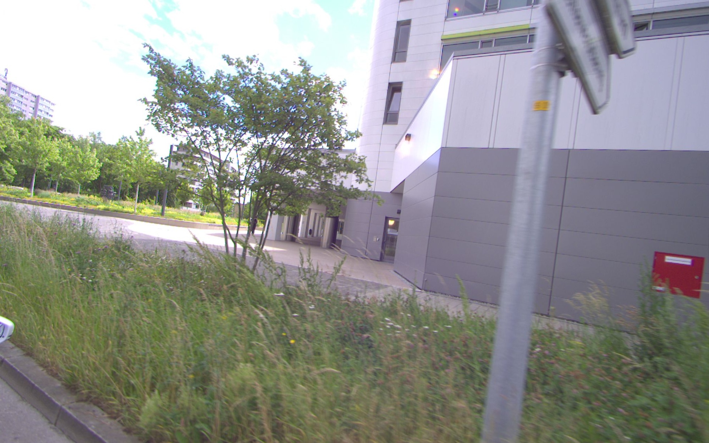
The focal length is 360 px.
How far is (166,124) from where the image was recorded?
18.2 ft

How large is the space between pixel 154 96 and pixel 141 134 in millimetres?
25672

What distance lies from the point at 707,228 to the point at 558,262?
99.3 inches

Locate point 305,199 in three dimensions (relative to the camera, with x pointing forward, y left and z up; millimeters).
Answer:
(6527, 904, 553)

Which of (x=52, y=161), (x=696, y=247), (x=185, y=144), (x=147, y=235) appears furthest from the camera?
(x=52, y=161)

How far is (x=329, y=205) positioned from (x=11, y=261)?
167 inches

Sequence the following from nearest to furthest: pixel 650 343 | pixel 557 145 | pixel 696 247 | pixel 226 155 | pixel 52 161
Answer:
pixel 557 145
pixel 650 343
pixel 226 155
pixel 696 247
pixel 52 161

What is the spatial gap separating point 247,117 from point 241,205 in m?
1.43

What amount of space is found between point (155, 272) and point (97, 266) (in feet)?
5.60

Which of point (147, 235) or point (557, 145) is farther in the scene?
point (147, 235)

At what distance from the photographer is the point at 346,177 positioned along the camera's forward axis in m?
4.90

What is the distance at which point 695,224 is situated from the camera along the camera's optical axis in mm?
6839

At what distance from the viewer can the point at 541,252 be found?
174cm

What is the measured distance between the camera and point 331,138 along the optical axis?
5.71 m

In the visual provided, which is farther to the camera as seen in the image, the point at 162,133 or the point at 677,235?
the point at 677,235

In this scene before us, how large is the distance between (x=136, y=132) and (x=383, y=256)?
20749 millimetres

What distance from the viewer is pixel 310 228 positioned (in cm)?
5481

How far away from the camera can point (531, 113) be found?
5.81ft

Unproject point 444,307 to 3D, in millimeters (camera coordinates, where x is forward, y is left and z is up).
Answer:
(7635, -1846, -1533)

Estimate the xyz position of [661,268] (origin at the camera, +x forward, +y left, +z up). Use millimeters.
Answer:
(7059, -5913, -689)

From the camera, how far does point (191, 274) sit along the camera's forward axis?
5.85 metres

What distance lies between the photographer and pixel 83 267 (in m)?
4.21

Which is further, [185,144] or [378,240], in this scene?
[378,240]
